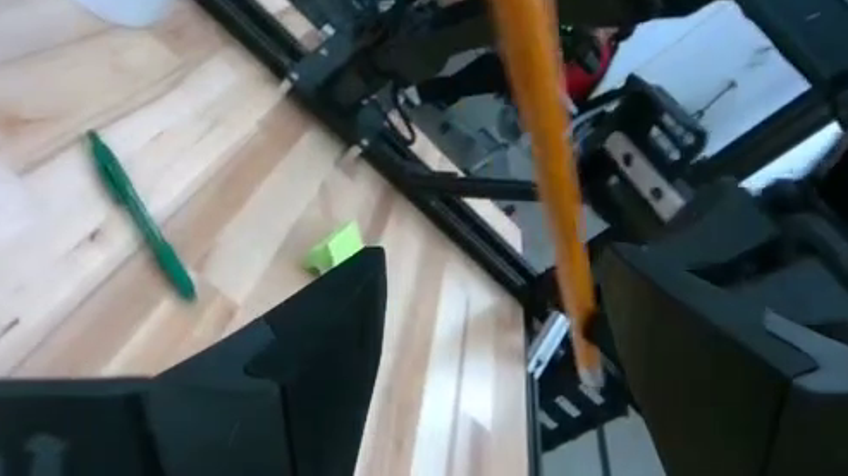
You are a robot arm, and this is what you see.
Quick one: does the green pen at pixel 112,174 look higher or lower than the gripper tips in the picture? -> higher
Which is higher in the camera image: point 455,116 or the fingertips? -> point 455,116
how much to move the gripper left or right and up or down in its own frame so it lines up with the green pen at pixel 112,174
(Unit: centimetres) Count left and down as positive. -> (23.9, 7.7)
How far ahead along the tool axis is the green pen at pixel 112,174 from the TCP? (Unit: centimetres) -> 26.3
